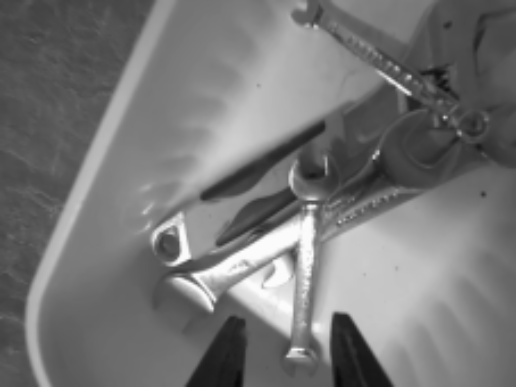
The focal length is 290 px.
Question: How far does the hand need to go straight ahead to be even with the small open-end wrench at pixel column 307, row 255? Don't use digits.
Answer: Five centimetres.

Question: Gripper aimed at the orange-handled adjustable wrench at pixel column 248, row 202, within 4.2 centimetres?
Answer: Yes.

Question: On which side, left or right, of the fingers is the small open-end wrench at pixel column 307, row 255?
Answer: Right.

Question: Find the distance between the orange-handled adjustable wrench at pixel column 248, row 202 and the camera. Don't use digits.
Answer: Fourteen centimetres.

